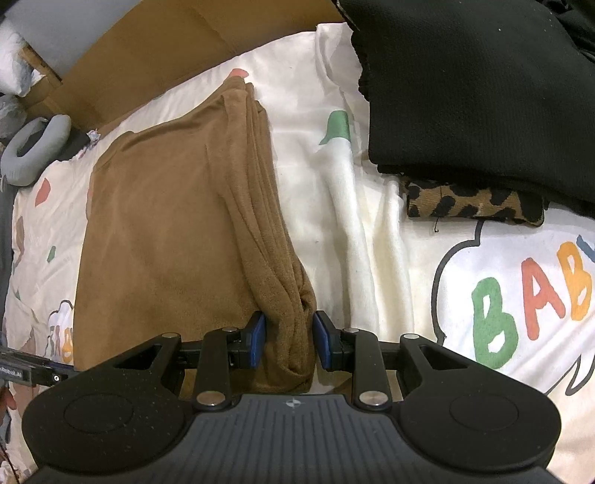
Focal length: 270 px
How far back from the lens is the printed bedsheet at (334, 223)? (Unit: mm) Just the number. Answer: 166
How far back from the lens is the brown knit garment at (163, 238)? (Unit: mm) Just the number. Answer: 216
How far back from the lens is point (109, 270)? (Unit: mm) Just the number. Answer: 232
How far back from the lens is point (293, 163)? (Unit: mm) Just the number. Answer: 203
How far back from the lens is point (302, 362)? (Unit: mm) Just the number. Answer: 127
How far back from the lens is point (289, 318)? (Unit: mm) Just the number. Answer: 133
